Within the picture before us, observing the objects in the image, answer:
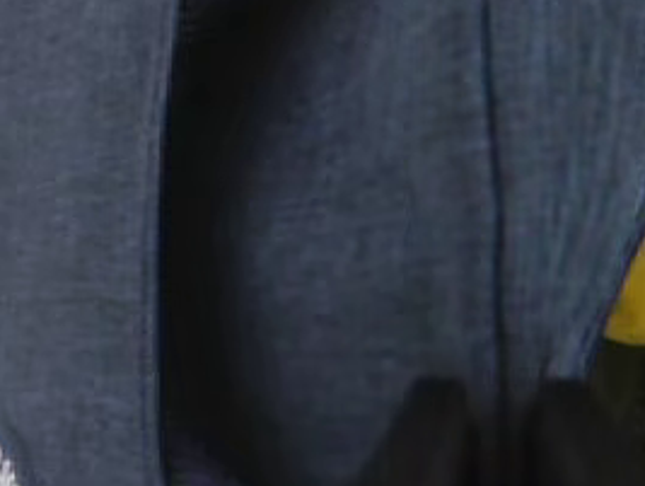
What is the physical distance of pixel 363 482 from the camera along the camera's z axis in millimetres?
96

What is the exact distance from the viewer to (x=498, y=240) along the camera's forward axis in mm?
111

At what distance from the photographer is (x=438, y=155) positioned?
0.116 m

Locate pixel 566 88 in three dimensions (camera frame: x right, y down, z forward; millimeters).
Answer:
(23, -15, 110)

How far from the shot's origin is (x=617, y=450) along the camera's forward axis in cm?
10.0

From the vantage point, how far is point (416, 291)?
119mm

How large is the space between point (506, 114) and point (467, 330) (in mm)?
21

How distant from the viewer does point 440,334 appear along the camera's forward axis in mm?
116

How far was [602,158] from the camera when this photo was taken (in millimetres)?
110

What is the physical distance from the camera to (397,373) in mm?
122

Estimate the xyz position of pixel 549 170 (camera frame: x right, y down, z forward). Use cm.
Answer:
(2.1, -0.7, 11.0)

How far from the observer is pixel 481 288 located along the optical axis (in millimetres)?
112

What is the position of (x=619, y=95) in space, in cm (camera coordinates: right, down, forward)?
(2.8, -1.4, 11.0)
